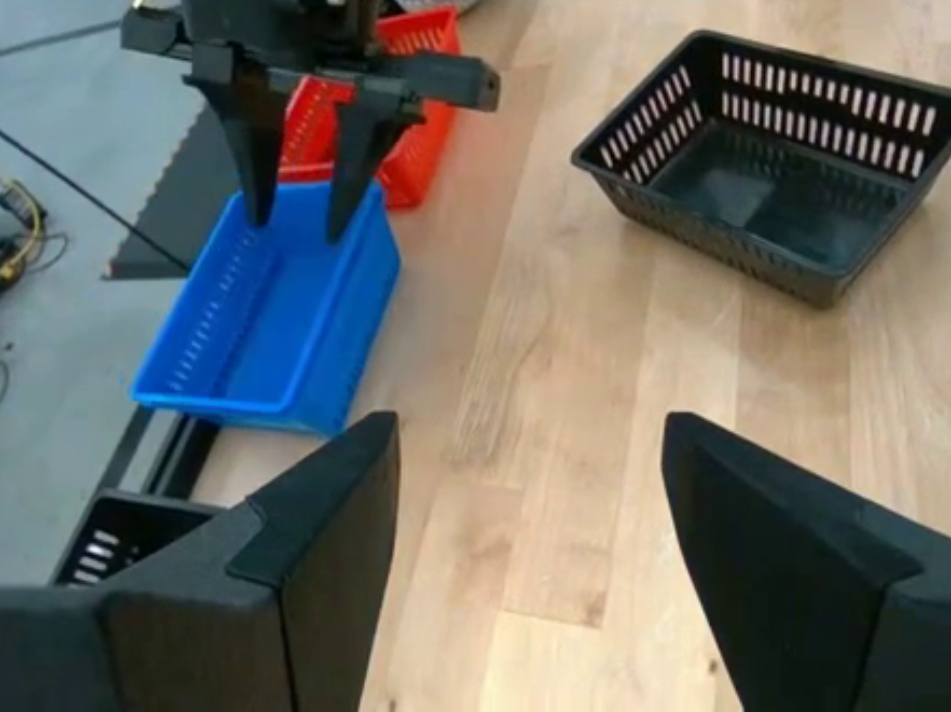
(1) Please give the three-axis offset from the jaws to the red basket at (415, 158). Use centimetres. No need to be exact.
Solution: 5cm left, 0cm up and 38cm forward, gripper frame.
